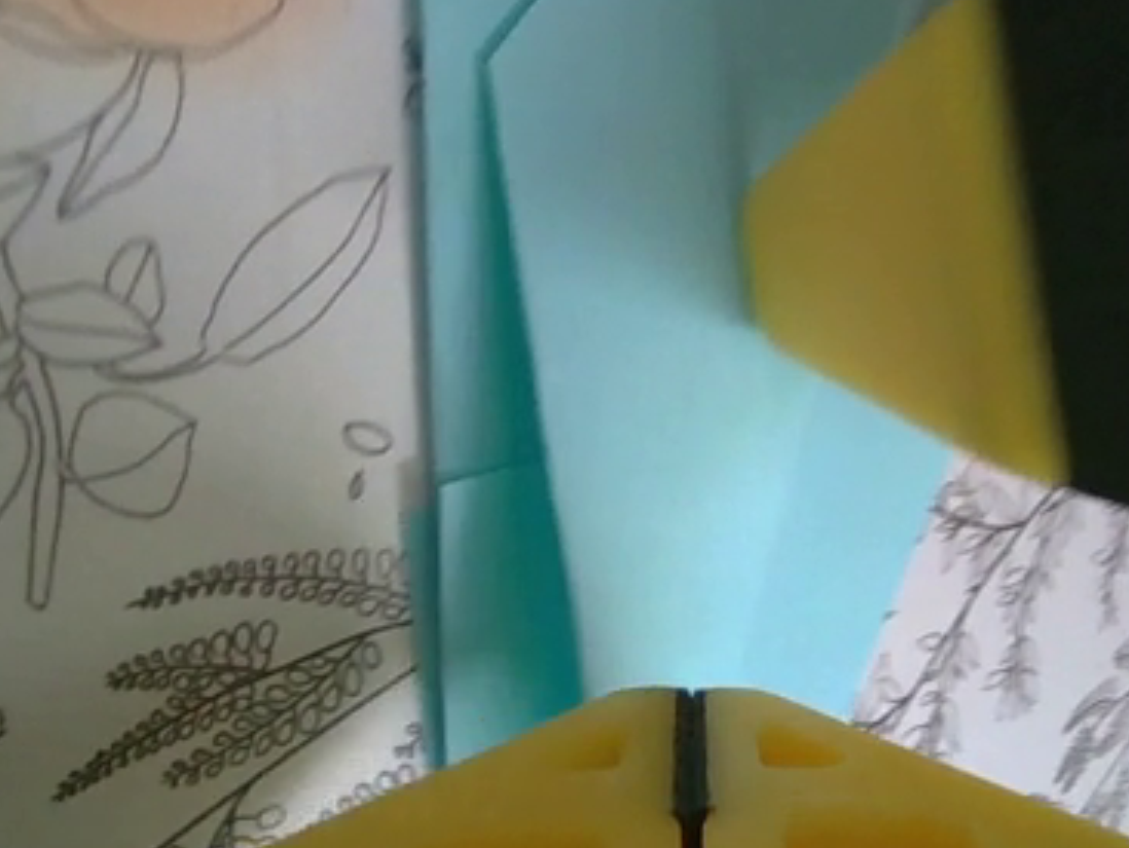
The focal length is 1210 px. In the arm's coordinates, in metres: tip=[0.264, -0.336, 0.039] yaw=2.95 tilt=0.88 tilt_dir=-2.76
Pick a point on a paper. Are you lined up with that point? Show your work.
Paper: pixel (44, 402)
Going straight down, the gripper lands at: (506, 675)
Gap right in the picture ≈ -0.039 m
Gap up in the picture ≈ 0.028 m
Picture right, in the arm's axes = (cos(yaw), sin(yaw)) = (cos(2.95), sin(2.95)) = (-0.982, 0.190)
Picture up, in the arm's axes = (-sin(yaw), cos(yaw)) = (-0.190, -0.982)
Move = gap right * picture right + gap up * picture up = -0.039 * (-0.982, 0.190) + 0.028 * (-0.190, -0.982) = (0.033, -0.035) m
New position = tip + move = (0.264, -0.336) + (0.033, -0.035) = (0.297, -0.371) m
Length of the move = sqrt(0.033^2 + (-0.035)^2) = 0.048 m
Lined up (within 0.02 m)? 0.048 >= 0.02, so no
